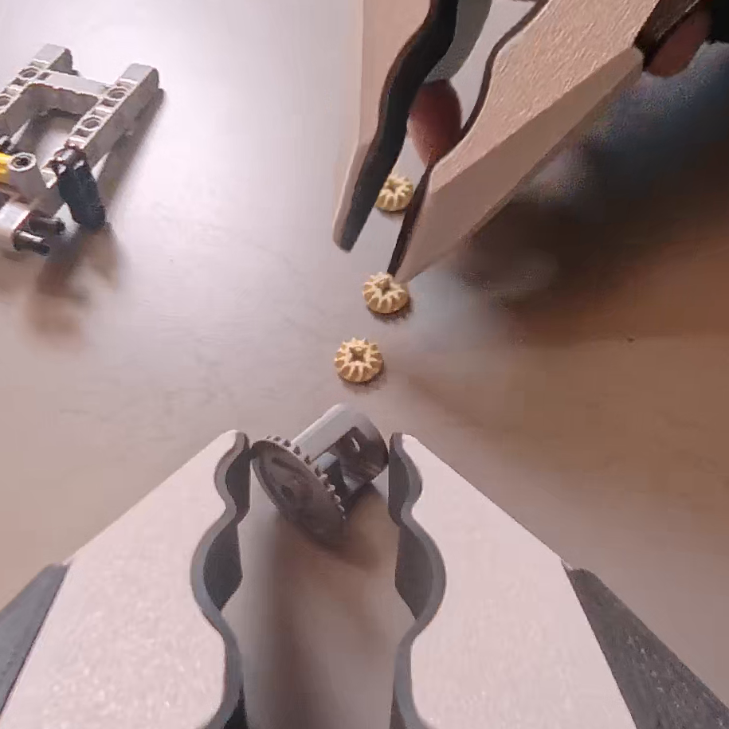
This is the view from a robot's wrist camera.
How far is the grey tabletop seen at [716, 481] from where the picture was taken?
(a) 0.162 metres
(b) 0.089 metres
a
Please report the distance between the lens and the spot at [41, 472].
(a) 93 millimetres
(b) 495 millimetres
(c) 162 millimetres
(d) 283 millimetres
c
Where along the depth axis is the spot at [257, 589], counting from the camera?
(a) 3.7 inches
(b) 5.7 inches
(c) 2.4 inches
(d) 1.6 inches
b
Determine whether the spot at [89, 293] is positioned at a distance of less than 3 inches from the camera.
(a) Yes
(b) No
b
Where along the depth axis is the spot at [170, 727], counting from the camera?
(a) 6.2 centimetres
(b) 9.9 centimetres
a
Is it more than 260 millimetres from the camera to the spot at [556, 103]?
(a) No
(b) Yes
a
